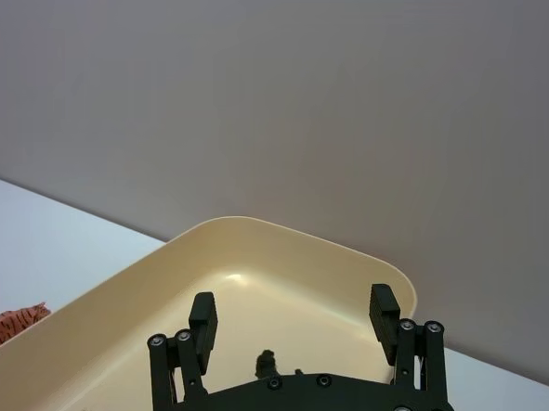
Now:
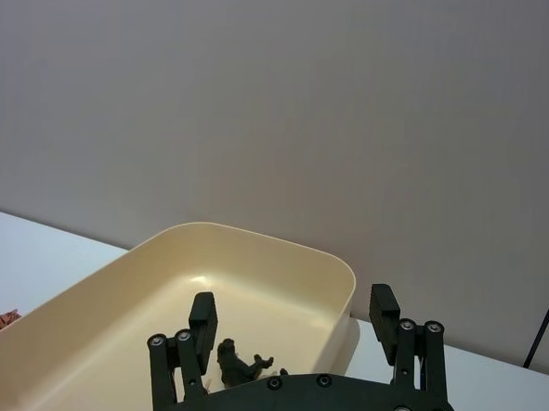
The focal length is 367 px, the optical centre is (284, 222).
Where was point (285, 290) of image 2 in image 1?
[328, 296]
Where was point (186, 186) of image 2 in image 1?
[225, 177]
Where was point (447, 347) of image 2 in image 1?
[514, 374]
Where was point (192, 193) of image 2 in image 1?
[231, 185]
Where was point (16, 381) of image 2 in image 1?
[42, 383]
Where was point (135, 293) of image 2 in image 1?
[167, 291]
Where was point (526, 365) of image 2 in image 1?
out of view
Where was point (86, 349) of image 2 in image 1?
[115, 349]
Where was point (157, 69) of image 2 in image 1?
[201, 46]
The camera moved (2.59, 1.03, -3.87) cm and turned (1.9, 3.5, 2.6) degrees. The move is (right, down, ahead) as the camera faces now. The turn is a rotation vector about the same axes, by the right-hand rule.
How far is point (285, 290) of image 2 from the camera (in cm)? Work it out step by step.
In image 1: (328, 296)
Lens distortion: small
Without the rotation = (328, 296) rotated by (-1.9, -3.5, -2.6) degrees = (309, 307)
Shift in x = 309 − 285 = 24 px
Pixels from centre = 309 − 284 = 25 px
Depth = (focal length × move right − pixels from centre × move ahead) / shift = (367 × 2.59 − 25 × (-3.87)) / 24 = (950.53 − (-96.75)) / 24 = 1047.28 / 24 = 43.6 cm
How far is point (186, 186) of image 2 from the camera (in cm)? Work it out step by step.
In image 1: (225, 177)
Lens distortion: small
Without the rotation = (225, 177) rotated by (-1.9, -3.5, -2.6) degrees = (200, 192)
Shift in x = 200 − 186 = 14 px
Pixels from centre = 200 − 284 = -84 px
Depth = (focal length × move right − pixels from centre × move ahead) / shift = (367 × 2.59 − (-84) × (-3.87)) / 14 = (950.53 − 325.08) / 14 = 625.45 / 14 = 44.7 cm
